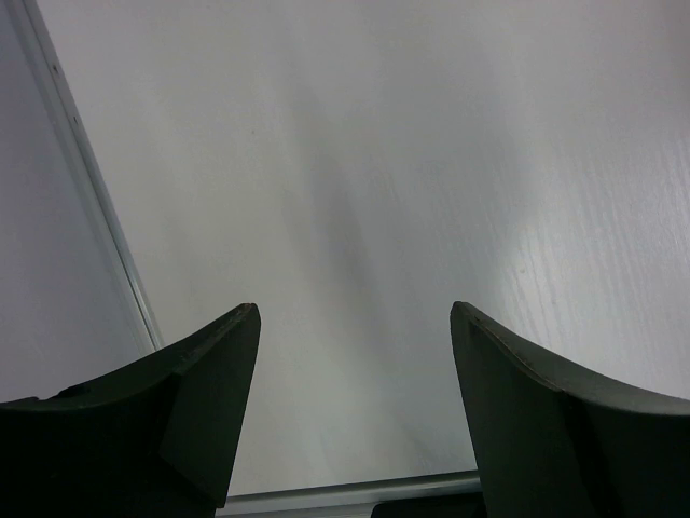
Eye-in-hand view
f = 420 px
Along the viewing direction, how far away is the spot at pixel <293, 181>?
Estimated at 11.0 in.

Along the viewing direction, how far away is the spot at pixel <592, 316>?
Estimated at 9.5 in.

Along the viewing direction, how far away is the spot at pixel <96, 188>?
Estimated at 13.5 in.

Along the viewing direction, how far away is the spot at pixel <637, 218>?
Estimated at 8.9 in.

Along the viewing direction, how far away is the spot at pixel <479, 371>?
Estimated at 4.5 in.

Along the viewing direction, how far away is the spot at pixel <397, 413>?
Estimated at 11.3 in.

